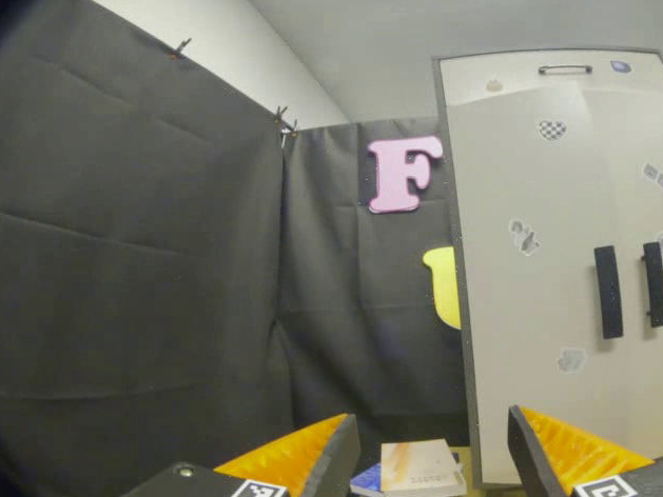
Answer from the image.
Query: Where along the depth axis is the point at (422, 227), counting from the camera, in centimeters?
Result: Roughly 115.4 centimeters from the viewpoint.
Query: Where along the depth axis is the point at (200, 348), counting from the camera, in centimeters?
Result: 84.0 centimeters.
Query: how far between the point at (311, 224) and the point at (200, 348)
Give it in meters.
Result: Straight line: 0.639 meters.
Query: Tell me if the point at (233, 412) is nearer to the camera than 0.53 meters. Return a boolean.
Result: false
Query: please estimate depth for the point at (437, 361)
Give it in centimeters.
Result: The camera is 96.9 centimeters from the point at (437, 361).
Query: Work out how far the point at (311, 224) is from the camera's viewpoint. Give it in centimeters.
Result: It's 124.6 centimeters away.
